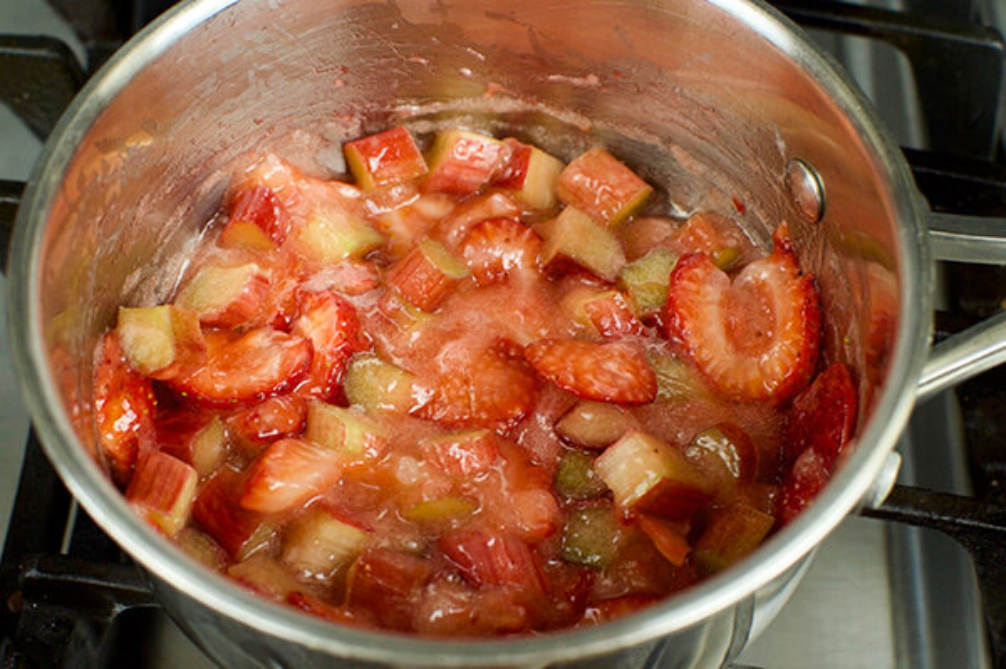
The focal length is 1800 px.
From where this photo was taken, how far away is the surface at (x=171, y=473)?
Answer: 35.2 cm
Guess how far the surface at (x=475, y=532) is from the lens.
Answer: 35.2 cm
The strawberry near (x=746, y=322) from the fruit mixture in pot near (x=470, y=389), distance?
Answer: 6.1 cm
